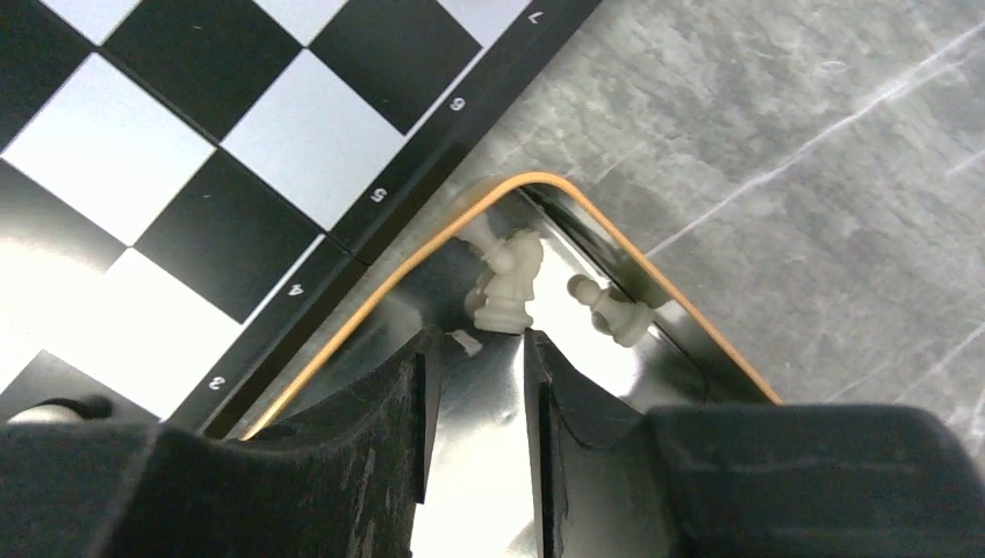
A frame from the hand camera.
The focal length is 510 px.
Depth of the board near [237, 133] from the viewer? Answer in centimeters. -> 12.3
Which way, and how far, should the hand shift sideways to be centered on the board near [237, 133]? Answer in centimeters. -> left 5.9
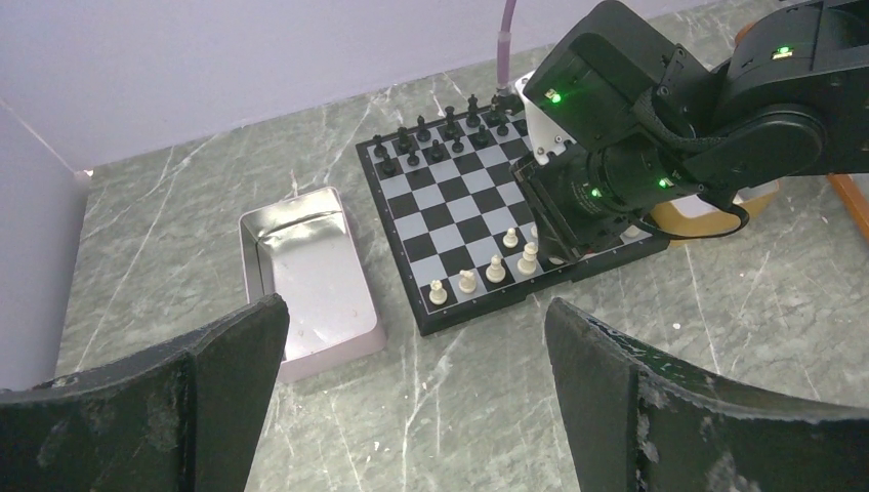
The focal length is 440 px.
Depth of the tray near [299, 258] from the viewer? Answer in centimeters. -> 51.5
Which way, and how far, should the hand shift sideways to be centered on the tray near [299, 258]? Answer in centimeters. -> left 15.2
